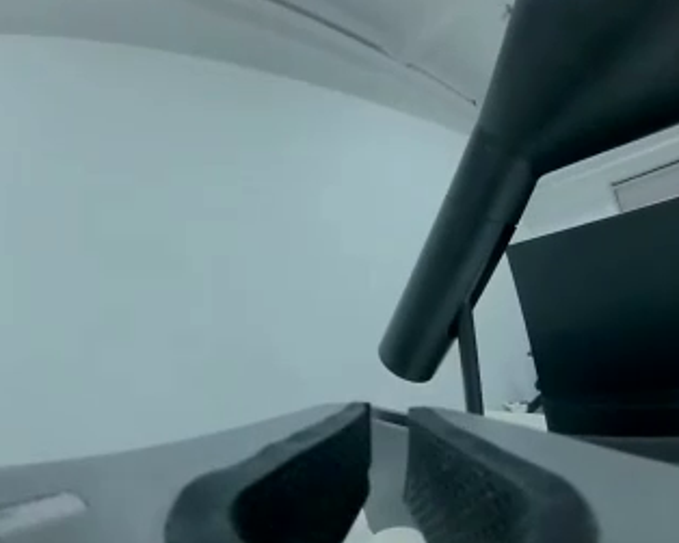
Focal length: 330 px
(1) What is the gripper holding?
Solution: The gripper doesn't appear to be holding anything.
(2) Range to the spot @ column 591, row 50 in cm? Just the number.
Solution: 9.7
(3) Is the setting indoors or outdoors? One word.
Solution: Indoors
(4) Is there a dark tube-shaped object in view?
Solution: Yes, a thick dark tube slants down on the right side.
